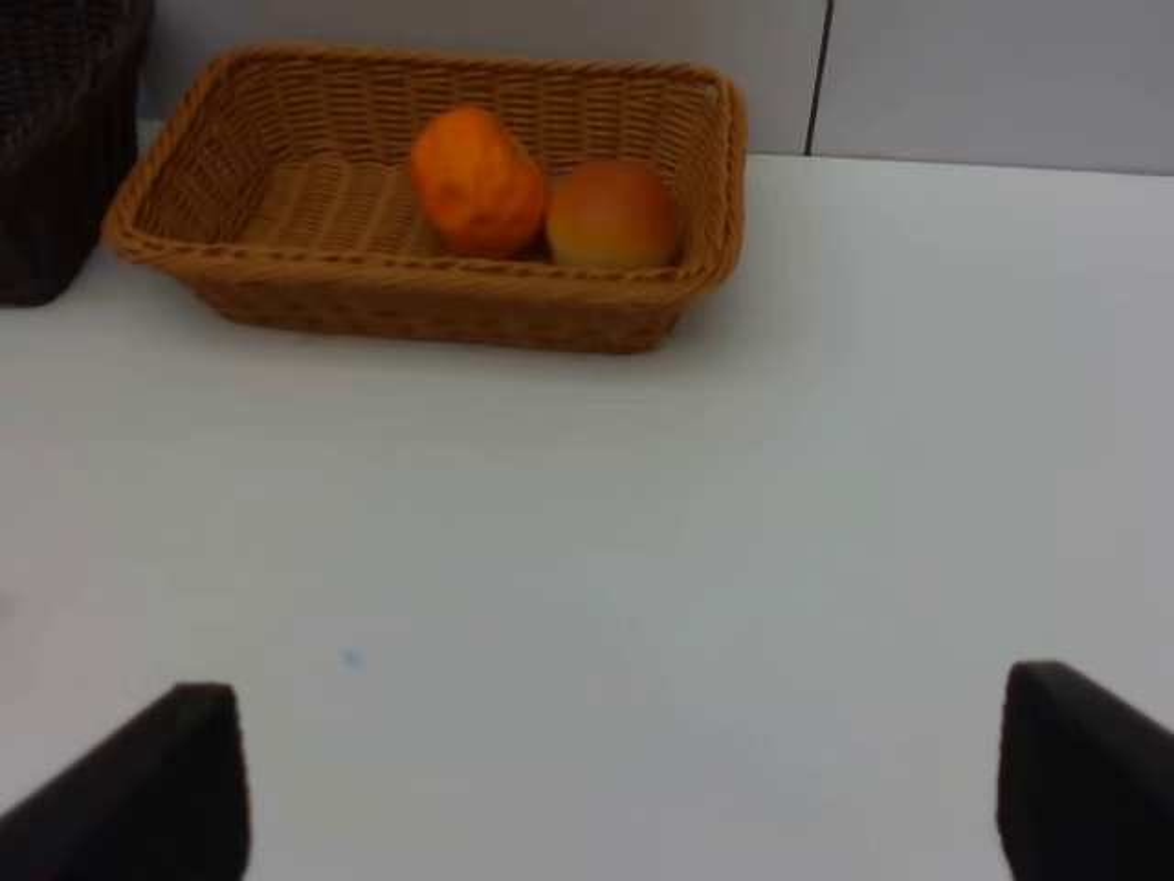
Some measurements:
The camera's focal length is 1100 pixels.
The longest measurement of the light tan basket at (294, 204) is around 27.5 cm.
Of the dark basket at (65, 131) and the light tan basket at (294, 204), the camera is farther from the light tan basket.
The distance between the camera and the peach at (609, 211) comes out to 49.1 cm.
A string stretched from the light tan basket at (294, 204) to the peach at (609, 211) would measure 18.4 cm.
